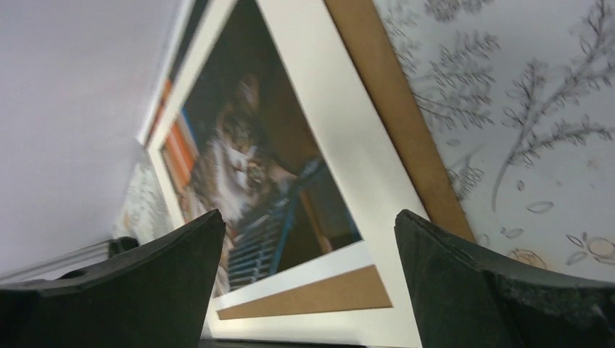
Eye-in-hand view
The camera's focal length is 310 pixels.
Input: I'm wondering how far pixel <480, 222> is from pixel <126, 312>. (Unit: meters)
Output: 0.143
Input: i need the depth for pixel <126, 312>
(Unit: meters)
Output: 0.072
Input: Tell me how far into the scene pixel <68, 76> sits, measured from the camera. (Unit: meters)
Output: 0.332
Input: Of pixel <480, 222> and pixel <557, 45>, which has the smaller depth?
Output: pixel <557, 45>
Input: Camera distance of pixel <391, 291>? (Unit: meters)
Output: 0.193
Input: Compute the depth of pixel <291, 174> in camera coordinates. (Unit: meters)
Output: 0.239
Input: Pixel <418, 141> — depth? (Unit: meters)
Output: 0.160
